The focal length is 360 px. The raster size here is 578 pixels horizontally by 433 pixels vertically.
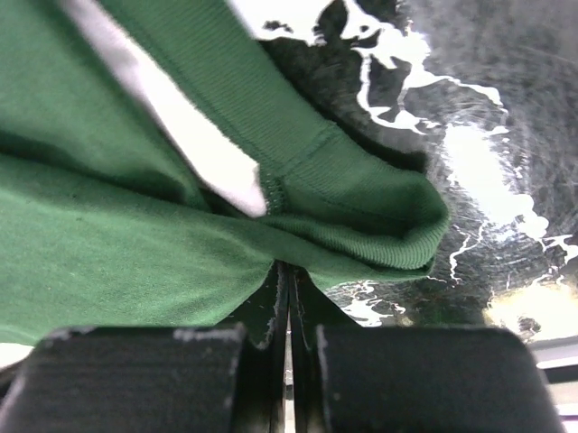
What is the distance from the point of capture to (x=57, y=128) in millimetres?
90

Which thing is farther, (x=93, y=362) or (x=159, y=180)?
(x=159, y=180)

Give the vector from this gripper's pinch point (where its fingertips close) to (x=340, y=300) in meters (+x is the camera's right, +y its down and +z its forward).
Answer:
(0.026, 0.021, 0.029)

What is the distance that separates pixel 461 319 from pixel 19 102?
204 mm

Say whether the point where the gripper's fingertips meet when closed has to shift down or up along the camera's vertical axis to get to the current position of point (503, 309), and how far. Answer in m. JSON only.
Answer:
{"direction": "down", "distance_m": 0.026}

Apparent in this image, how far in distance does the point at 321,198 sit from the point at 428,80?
0.143ft

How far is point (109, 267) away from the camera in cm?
13.9

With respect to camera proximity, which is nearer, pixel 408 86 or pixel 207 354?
pixel 207 354

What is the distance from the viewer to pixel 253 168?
0.339 feet

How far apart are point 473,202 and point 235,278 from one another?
0.093 metres

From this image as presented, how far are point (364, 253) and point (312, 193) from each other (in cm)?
2.9

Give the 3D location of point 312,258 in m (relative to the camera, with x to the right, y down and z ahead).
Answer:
(0.007, 0.013, 0.120)

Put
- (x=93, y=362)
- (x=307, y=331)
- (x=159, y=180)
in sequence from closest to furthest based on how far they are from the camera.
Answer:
(x=93, y=362) < (x=307, y=331) < (x=159, y=180)

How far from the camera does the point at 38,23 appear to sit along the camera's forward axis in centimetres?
7.1

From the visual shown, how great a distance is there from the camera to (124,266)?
0.139 metres

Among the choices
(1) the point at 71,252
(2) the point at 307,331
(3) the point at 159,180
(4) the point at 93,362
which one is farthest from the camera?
(1) the point at 71,252

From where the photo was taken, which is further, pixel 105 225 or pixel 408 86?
pixel 105 225

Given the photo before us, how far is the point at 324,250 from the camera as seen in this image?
4.78 inches

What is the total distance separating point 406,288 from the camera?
165 millimetres

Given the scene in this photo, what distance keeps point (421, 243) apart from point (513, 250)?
5.5 centimetres

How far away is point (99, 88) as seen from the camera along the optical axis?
0.268 feet

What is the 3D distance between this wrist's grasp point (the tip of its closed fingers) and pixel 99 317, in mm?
107

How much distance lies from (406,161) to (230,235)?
0.196ft

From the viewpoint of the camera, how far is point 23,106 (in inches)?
3.36

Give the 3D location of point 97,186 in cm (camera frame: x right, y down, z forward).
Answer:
(-5.8, -1.0, 10.4)

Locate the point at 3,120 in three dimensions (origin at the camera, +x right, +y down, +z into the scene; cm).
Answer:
(-7.4, -2.6, 8.9)

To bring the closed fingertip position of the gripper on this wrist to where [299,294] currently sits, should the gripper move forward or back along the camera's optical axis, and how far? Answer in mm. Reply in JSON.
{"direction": "back", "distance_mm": 48}
